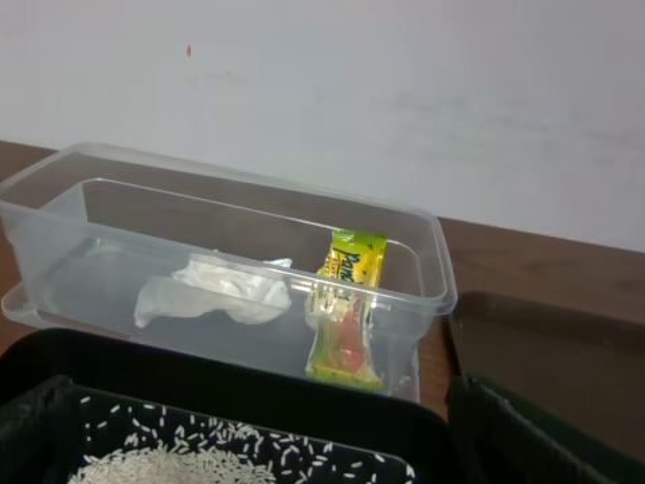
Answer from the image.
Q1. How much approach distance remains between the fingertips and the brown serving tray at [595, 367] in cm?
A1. 21.6

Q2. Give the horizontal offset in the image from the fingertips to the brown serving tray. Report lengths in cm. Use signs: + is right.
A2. 28.5

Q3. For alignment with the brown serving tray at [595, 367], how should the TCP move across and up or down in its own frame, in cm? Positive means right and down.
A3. 28.5, 18.7

